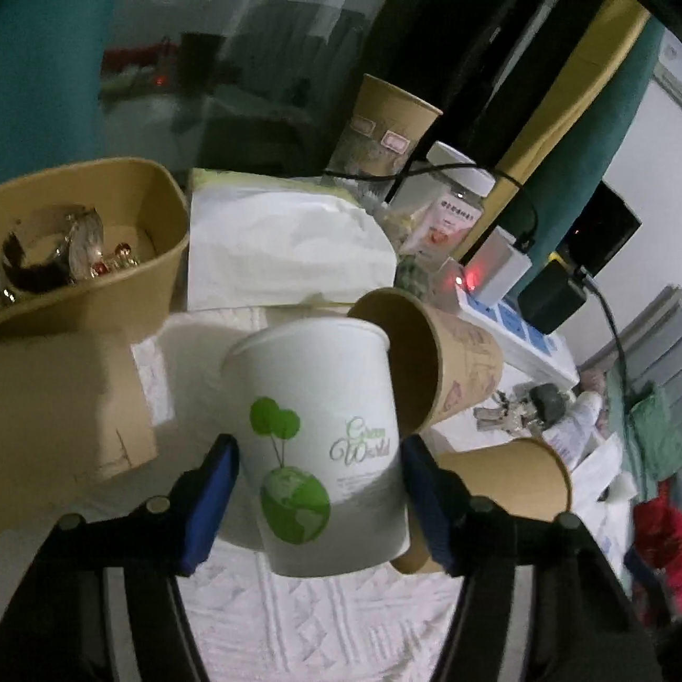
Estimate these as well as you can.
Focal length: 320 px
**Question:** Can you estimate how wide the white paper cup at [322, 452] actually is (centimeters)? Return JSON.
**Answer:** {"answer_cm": 5}

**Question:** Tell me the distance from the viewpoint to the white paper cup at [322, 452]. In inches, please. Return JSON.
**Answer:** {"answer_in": 4}

